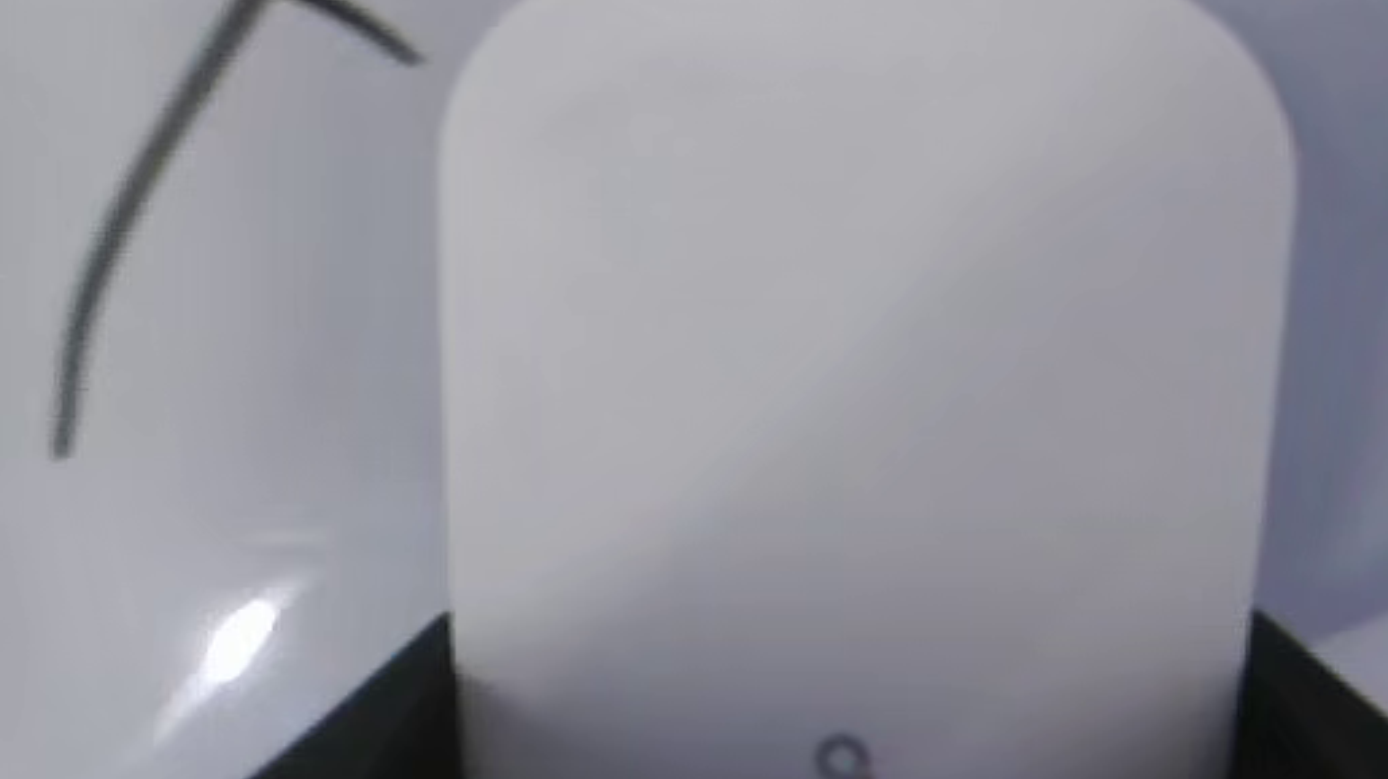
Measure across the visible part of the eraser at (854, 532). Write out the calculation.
Physical span ≈ 6.2 cm
Edges: (451, 532), (1259, 532)
Apparent span = 1259 − 451 = 808 px
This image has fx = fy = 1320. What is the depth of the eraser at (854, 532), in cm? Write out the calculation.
Depth = focal length × physical span / apparent span = 1320 × 6.2 / 808 = 10.1 cm
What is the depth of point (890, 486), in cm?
9.9
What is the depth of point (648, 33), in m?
0.094
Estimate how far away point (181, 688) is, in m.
0.146
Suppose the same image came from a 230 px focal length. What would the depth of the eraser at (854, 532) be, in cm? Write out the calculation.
Depth = focal length × physical span / apparent span = 230 × 6.2 / 808 = 1.8 cm
